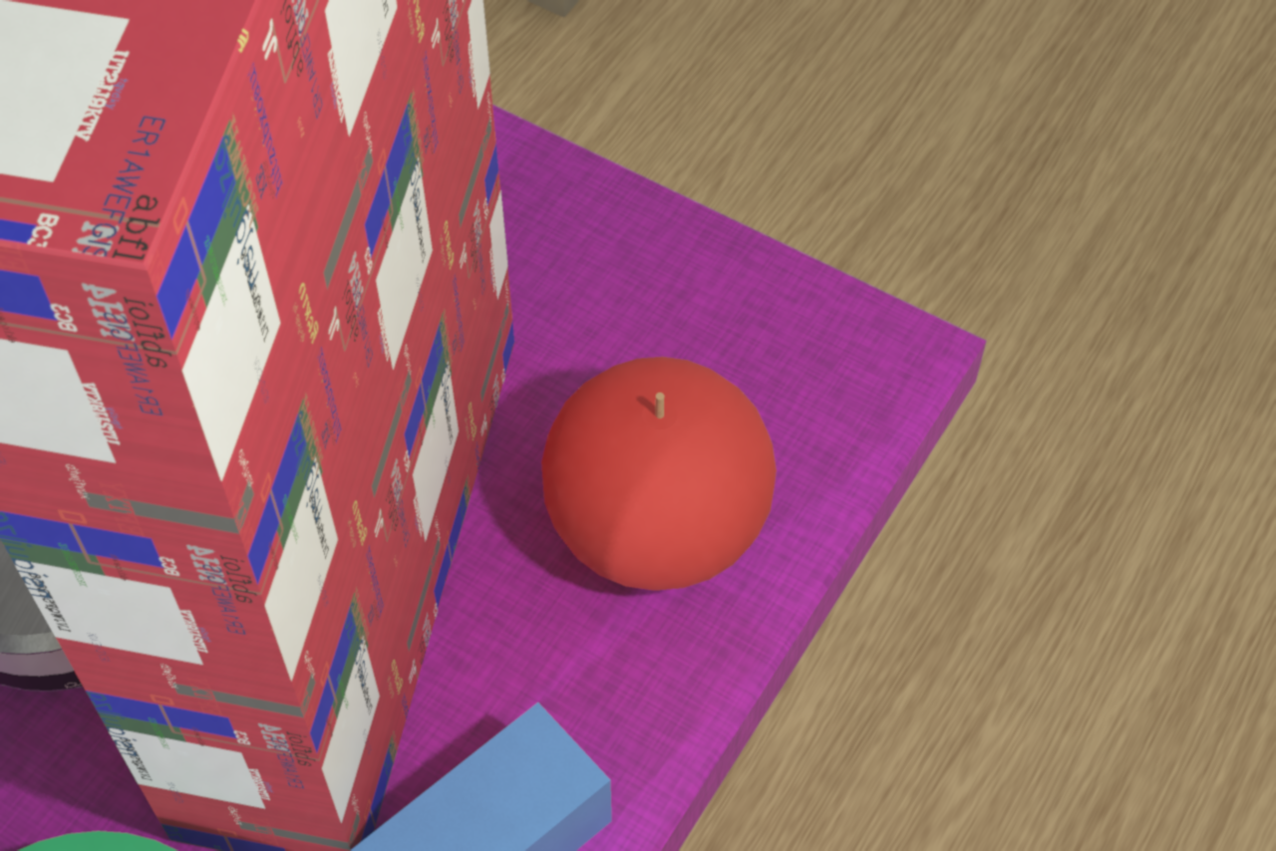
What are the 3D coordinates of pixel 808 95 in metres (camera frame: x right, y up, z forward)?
(0.168, 0.325, 1.919)

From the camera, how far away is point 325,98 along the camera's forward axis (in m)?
0.41

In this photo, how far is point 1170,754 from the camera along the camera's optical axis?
154.4 centimetres

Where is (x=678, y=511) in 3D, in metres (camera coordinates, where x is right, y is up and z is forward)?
(0.012, -0.026, 0.578)

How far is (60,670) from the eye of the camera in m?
0.59

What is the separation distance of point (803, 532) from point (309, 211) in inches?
10.69

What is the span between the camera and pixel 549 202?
714 millimetres

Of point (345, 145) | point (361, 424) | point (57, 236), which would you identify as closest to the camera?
point (57, 236)

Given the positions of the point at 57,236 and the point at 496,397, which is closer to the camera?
the point at 57,236

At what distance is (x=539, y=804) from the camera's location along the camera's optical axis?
555 mm

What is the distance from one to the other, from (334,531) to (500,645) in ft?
0.49

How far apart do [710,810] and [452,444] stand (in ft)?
3.19

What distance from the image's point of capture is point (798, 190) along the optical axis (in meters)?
1.85

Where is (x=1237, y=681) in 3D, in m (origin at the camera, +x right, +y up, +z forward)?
(0.485, -0.207, 1.579)

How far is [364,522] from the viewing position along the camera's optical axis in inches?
19.91

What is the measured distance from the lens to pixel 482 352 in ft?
2.05

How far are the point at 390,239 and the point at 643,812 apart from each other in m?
0.20

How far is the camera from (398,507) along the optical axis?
54.2 centimetres

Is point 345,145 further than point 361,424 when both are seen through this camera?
No

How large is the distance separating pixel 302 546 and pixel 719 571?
0.18 metres

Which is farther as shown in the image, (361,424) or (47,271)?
(361,424)

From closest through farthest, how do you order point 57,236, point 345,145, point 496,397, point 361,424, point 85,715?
point 57,236 < point 345,145 < point 361,424 < point 85,715 < point 496,397

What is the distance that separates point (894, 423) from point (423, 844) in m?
0.22
